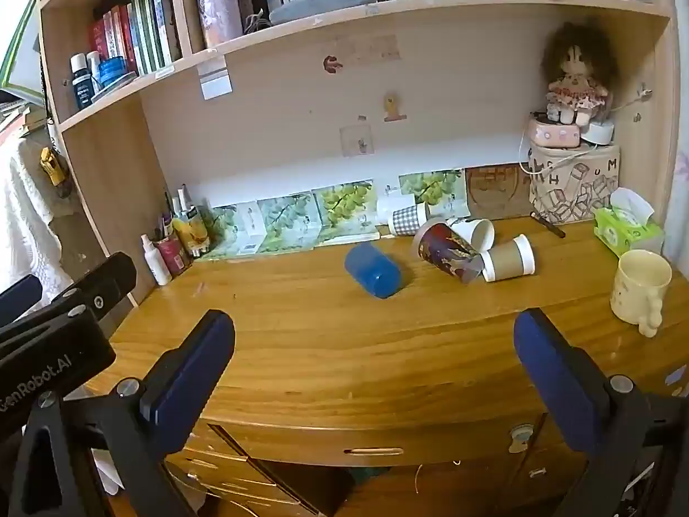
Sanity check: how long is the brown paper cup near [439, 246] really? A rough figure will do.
About 133 mm
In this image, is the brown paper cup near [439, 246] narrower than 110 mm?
Yep
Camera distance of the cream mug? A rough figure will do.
About 363 mm
